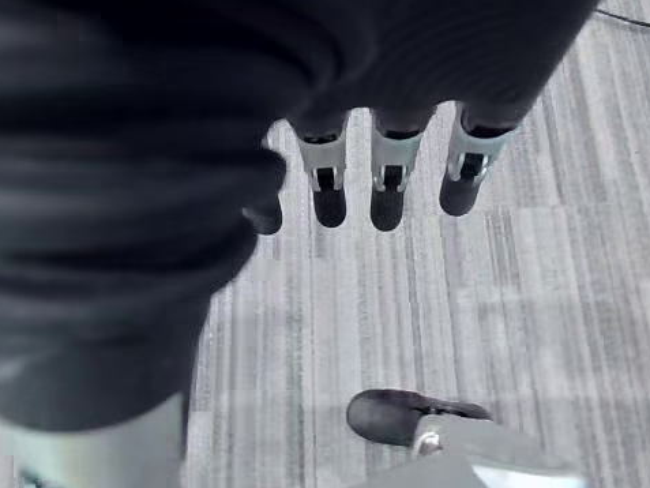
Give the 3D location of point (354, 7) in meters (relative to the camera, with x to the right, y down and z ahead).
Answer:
(0.005, -0.037, 0.070)

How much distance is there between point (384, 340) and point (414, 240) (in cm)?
16.0

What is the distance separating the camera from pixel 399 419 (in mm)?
545

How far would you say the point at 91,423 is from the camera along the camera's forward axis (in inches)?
2.65

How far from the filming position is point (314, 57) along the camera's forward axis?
0.07 metres

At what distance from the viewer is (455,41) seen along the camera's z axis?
8.3 centimetres

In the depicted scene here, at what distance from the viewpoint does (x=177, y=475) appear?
8.8 centimetres

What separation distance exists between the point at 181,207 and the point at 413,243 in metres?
0.62

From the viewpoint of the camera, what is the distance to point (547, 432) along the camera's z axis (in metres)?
0.57

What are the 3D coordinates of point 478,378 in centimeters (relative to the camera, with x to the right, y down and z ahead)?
(21.4, 18.8, 59.8)

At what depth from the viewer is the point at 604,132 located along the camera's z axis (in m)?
0.70

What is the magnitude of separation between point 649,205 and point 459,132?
0.68 meters

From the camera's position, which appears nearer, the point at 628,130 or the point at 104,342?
the point at 104,342

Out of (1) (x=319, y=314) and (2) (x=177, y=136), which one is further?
(1) (x=319, y=314)

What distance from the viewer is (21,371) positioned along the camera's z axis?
0.06 metres

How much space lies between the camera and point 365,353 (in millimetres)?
621

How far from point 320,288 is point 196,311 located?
58.5cm

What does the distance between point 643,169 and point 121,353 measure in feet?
2.66

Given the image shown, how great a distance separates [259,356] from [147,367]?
1.910 ft

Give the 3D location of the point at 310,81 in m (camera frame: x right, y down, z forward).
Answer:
(-0.003, -0.029, 0.078)

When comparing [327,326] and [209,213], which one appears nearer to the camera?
[209,213]
